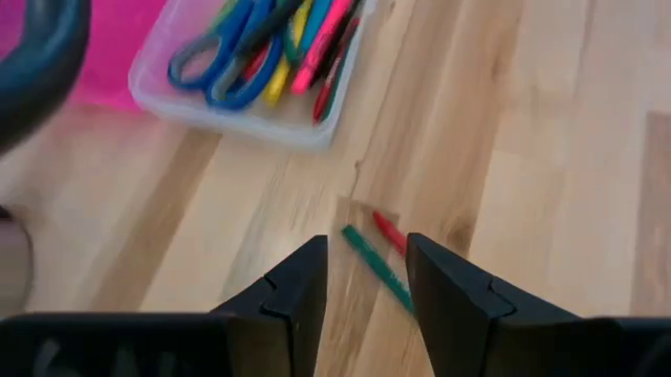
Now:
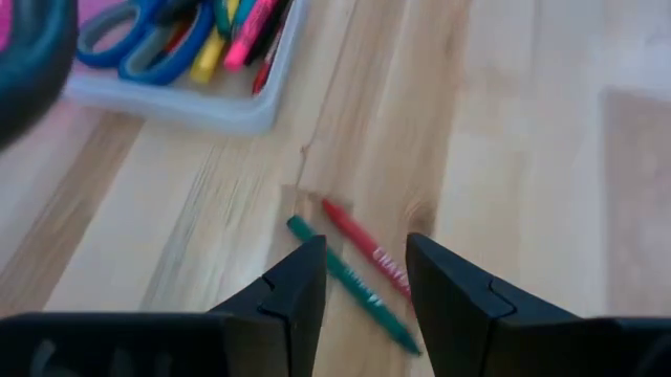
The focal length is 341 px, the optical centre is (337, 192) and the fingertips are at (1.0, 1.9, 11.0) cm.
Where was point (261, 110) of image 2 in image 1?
[320, 136]
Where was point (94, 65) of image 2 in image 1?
[184, 90]
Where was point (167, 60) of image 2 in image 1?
[246, 86]
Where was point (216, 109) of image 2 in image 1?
[282, 131]
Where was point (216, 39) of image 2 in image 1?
[284, 66]
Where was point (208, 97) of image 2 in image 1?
[277, 123]
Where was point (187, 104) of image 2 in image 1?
[259, 126]
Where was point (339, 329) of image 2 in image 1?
[384, 327]
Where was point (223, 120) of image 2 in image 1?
[291, 143]
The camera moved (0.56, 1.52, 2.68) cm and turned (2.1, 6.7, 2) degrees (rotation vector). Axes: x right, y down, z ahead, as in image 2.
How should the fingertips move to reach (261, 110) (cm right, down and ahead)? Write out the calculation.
In image 1: (320, 136)
Lens distortion: small
Without the rotation = (320, 136) rotated by (-2.1, -6.7, -2) degrees = (278, 149)
Shift in y = 149 - 110 = 39 px
Pixels from centre = 149 - 192 = -43 px
Depth = (focal length · move down - pixels from centre · move ahead) / shift = (341 · 1.52 - (-43) · 2.68) / 39 = (518.32 - (-115.24)) / 39 = 633.56 / 39 = 16.2 cm
Right of the camera = (x - centre x) · depth / focal length = (261 - 337) · 16.2 / 341 = -3.6 cm
Down from the camera = (y - centre y) · depth / focal length = (110 - 192) · 16.2 / 341 = -3.9 cm
Offset = (right, down, depth) - fingertips = (-3.6, -3.9, 16.2) - (1.0, 1.9, 11.0) = (-4.6, -5.8, 5.2) cm
If I closed now, would that point be between the fingertips? no
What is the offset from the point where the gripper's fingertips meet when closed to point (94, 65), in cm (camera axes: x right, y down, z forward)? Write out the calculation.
In image 1: (184, 90)
Lens distortion: small
Without the rotation = (184, 90) rotated by (-2.1, -6.7, -2) degrees = (132, 104)
Shift in y = 104 - 65 = 39 px
Pixels from centre = 104 - 192 = -88 px
Depth = (focal length · move down - pixels from centre · move ahead) / shift = (341 · 1.52 - (-88) · 2.68) / 39 = (518.32 - (-235.84)) / 39 = 754.16 / 39 = 19.3 cm
Right of the camera ≈ -14.0 cm
Down from the camera ≈ -7.3 cm
Offset = (right, down, depth) - fingertips = (-14.0, -7.3, 19.3) - (1.0, 1.9, 11.0) = (-15.0, -9.2, 8.3) cm
If I closed now, would that point be between the fingertips? no
